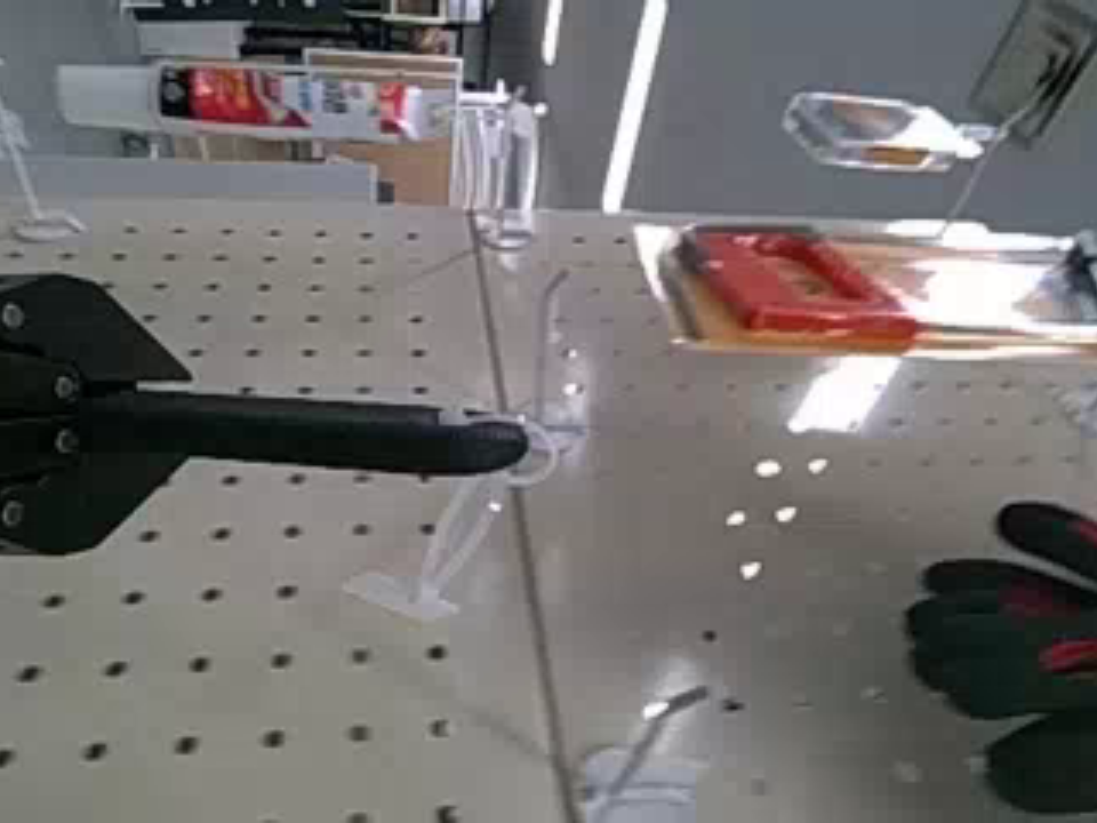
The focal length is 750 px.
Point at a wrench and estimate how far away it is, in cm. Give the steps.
Pixel: (330, 440)
Endpoints: (77, 415), (528, 447)
Span in the image = sqrt((528 - 77)^2 + (447 - 415)^2) = 452 px
True span: about 7.0 cm
Distance = focal length * true span / span in the image = 750 * 7.0 / 452 = 11.6 cm
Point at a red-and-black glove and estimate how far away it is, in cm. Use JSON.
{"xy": [1085, 653], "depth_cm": 21.6}
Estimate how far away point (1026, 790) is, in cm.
19.6
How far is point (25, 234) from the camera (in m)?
0.440
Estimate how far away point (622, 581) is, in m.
0.314
